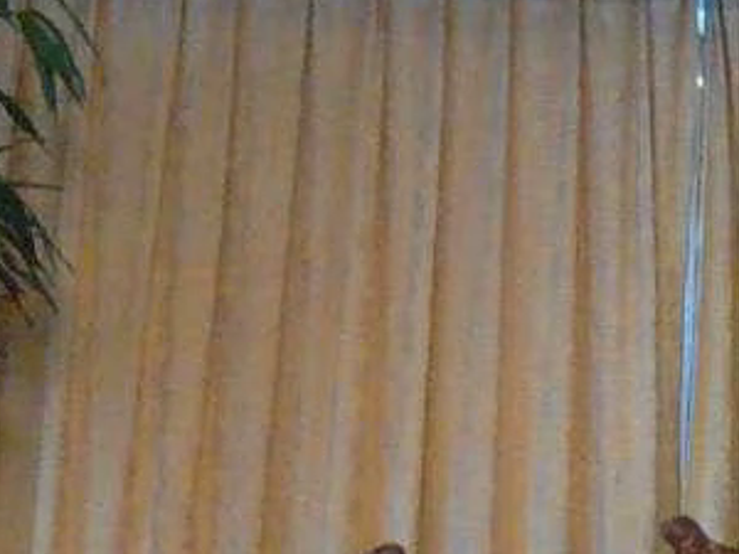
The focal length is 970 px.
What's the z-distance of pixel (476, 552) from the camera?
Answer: About 2.26 meters from the camera.
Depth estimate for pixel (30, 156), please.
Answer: 2.47 meters from the camera.
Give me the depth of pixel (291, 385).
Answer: About 2.35 meters from the camera.
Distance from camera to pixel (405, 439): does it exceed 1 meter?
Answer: yes
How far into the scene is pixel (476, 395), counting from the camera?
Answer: Roughly 2.33 meters.
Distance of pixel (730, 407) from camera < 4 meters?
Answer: yes
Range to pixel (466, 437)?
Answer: It's roughly 2.31 meters from the lens.
